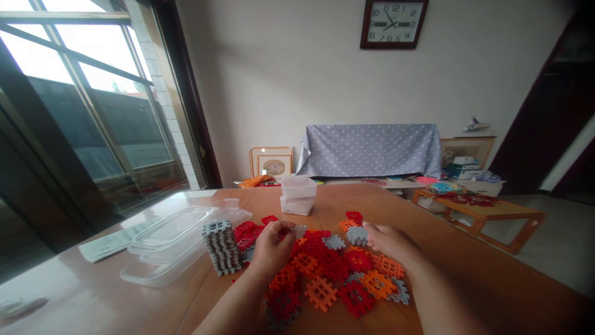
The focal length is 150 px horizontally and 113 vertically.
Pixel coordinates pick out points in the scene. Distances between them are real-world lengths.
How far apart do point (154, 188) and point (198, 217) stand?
72.48 inches

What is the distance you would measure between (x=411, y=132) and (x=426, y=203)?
3.698ft

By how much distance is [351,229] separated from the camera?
0.44 m

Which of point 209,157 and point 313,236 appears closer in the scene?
point 313,236

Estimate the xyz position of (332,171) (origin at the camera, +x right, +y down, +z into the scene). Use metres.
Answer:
(0.356, -0.006, 1.586)

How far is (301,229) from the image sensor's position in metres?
0.37

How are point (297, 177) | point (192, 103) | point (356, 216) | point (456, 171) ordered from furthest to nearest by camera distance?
point (456, 171) → point (192, 103) → point (356, 216) → point (297, 177)

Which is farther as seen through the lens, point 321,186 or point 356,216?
point 321,186

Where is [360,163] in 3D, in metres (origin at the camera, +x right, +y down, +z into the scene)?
(0.659, -0.121, 1.592)

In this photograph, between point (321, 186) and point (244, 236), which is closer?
point (244, 236)

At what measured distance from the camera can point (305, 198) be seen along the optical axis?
54.7 cm

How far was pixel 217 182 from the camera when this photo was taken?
1646mm

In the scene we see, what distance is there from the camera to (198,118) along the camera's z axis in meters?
1.30

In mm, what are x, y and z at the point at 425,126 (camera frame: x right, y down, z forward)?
(1242, -588, 1461)

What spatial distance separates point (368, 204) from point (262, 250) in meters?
0.55

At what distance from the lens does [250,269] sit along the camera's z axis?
0.853ft

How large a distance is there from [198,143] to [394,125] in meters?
1.89

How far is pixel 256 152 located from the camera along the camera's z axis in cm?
171.1

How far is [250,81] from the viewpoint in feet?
4.43

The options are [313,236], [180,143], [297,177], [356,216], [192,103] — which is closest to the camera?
[313,236]

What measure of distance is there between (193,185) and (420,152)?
249.6 centimetres

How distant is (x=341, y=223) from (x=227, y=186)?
1.55m

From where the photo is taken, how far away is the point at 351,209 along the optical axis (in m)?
0.64
